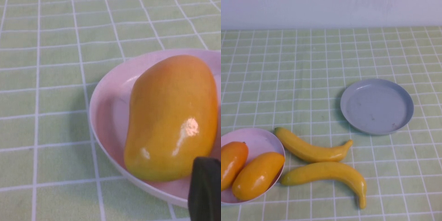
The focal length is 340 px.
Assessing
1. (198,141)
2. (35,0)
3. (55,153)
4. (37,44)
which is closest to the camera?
(198,141)

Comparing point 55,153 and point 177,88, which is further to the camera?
point 55,153

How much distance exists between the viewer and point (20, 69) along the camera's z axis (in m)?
0.370

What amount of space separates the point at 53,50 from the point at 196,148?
230mm

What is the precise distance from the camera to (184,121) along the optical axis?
23.2cm

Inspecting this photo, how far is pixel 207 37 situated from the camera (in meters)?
0.419

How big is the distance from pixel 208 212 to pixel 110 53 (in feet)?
1.074

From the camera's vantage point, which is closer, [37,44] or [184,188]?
[184,188]

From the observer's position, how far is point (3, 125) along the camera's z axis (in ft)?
1.005

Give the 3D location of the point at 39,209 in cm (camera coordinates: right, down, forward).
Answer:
(-5.1, 7.1, 24.2)

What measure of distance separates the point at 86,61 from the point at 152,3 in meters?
0.166

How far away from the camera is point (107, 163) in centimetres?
27.4

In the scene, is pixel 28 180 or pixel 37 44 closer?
pixel 28 180

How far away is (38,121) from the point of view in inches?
12.22

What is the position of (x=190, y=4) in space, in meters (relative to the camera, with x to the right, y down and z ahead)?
(0.110, -0.147, 0.484)

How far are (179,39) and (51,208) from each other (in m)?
0.263

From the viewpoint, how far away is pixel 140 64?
34.9 centimetres

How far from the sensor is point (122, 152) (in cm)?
27.5

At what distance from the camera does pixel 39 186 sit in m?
0.257

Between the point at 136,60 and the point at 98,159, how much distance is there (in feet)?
0.392

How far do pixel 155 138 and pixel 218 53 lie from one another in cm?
16.7

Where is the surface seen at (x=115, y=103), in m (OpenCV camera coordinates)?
(0.005, -0.007, 0.323)

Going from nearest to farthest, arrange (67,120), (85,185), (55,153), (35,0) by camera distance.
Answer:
(85,185) → (55,153) → (67,120) → (35,0)
